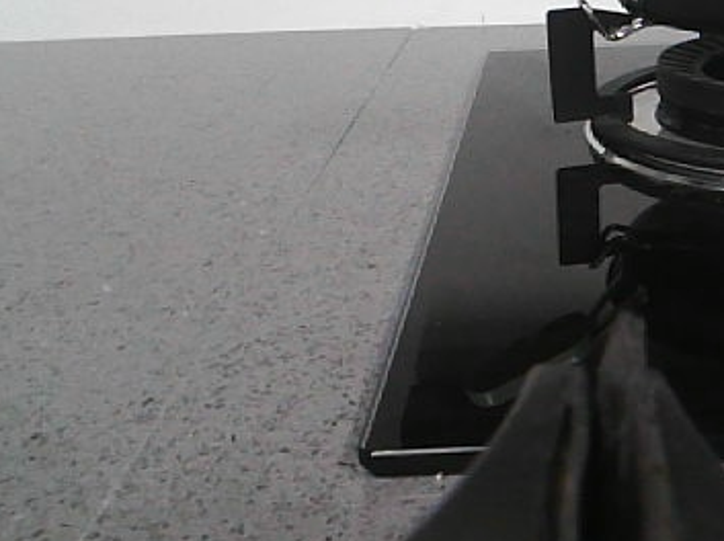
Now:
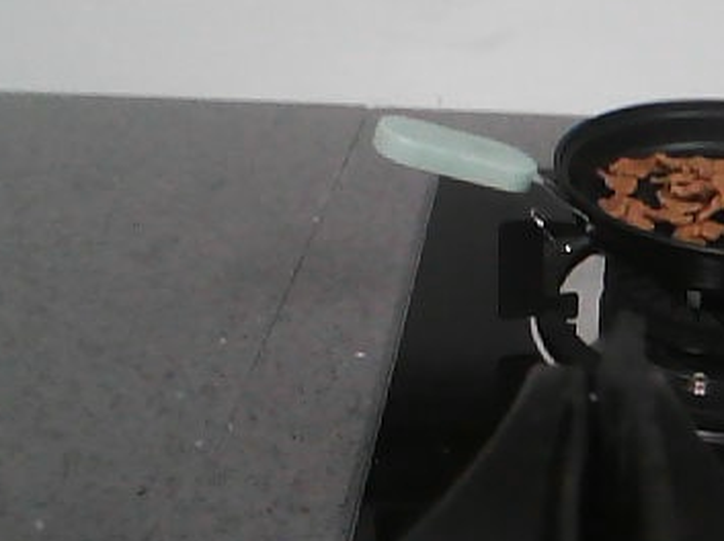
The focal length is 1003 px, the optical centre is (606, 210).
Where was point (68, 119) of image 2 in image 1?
[126, 52]
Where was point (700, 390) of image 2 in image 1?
out of view
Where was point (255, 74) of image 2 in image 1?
[302, 4]
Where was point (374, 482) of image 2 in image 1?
[438, 241]
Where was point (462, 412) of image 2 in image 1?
[523, 196]
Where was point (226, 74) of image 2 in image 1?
[274, 6]
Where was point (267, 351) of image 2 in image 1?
[325, 173]
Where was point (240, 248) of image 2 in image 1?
[295, 116]
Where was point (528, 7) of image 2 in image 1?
out of view
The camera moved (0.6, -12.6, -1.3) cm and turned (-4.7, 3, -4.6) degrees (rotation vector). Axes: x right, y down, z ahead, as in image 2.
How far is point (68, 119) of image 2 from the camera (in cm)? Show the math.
Same point in image 1: (126, 52)
Lens distortion: small
Without the rotation = (126, 52) rotated by (4.7, -3, 4.6) degrees = (69, -81)
Parallax in y = -81 − 119 = -200 px
Pixels from centre = -81 − 210 = -291 px
Depth = (focal length × move down − pixels from centre × move ahead) / parallax = (1003 × (-12.6) − (-291) × (-1.3)) / (-200) = (-12637.8 − 378.3) / (-200) = -13016.1 / (-200) = 65.1 cm
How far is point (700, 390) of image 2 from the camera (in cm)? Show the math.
Same point in image 1: out of view, so can't triangulate
Estimated depth ≈ 41.4 cm
